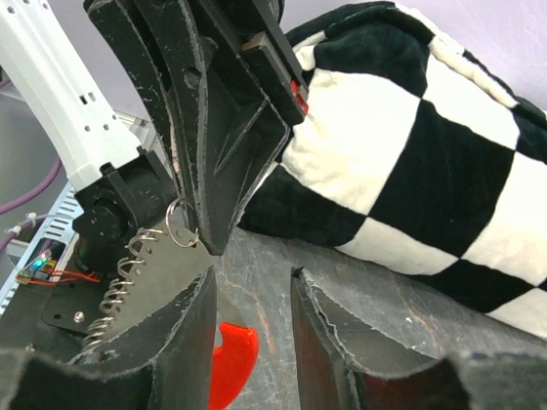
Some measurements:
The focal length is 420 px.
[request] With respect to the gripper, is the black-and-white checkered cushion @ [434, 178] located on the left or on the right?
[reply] Right
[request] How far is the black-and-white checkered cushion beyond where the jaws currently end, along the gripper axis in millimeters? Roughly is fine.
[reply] Approximately 297 millimetres
